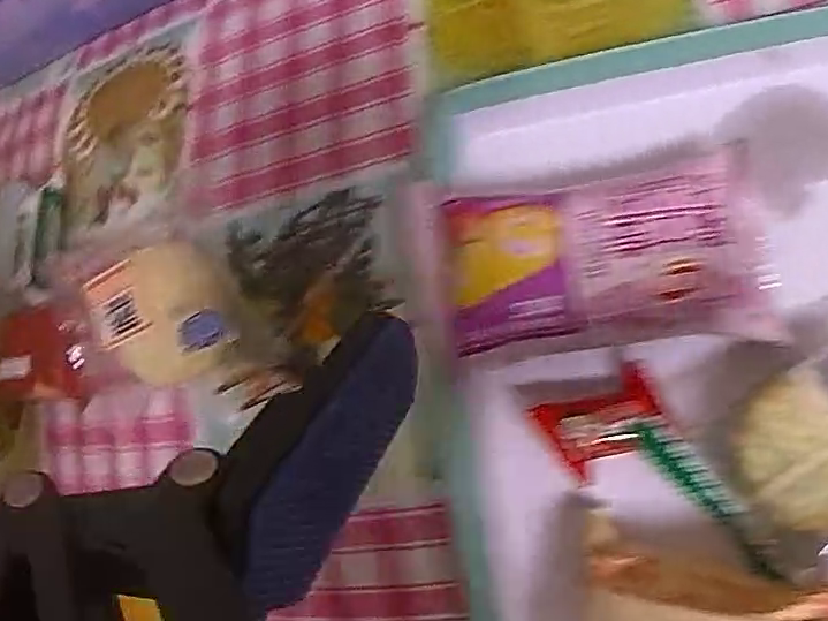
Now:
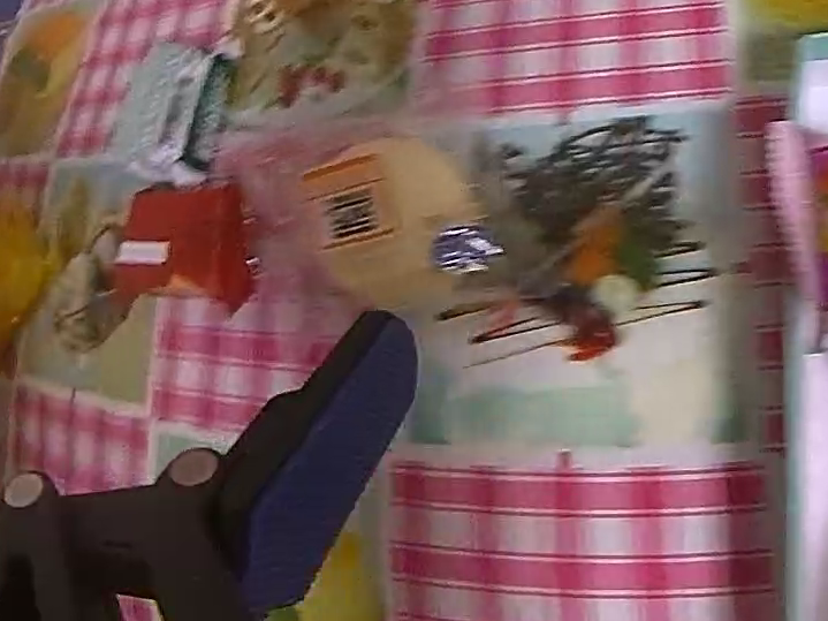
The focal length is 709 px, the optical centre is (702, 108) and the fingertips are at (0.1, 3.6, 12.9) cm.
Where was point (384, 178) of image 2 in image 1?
[138, 280]
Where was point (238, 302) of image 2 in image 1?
[87, 398]
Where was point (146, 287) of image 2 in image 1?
[23, 397]
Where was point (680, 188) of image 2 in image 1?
[378, 250]
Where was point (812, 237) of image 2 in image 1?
[443, 289]
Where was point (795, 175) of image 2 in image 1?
[428, 232]
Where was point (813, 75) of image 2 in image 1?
[460, 128]
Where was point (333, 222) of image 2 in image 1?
[111, 323]
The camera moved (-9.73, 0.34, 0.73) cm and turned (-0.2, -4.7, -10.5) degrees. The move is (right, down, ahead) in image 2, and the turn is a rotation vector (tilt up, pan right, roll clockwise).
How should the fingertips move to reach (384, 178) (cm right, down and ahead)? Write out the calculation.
Match in image 1: (138, 280)
Lens distortion: too large to triangulate
Estimated depth: about 19.7 cm
Right of the camera: about -9.6 cm
Down from the camera: about 2.1 cm
Offset = (right, down, depth) - fingertips = (-9.6, 2.1, 19.7) - (0.1, 3.6, 12.9) = (-9.7, -1.5, 6.8) cm
If I closed now, would that point be between the fingertips? no
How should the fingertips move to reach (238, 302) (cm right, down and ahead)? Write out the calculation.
Match in image 1: (87, 398)
Lens distortion: too large to triangulate
Estimated depth: about 21.8 cm
Right of the camera: about -17.5 cm
Down from the camera: about 7.3 cm
Offset = (right, down, depth) - fingertips = (-17.5, 7.3, 21.8) - (0.1, 3.6, 12.9) = (-17.6, 3.7, 8.9) cm
If I closed now, would that point be between the fingertips? no
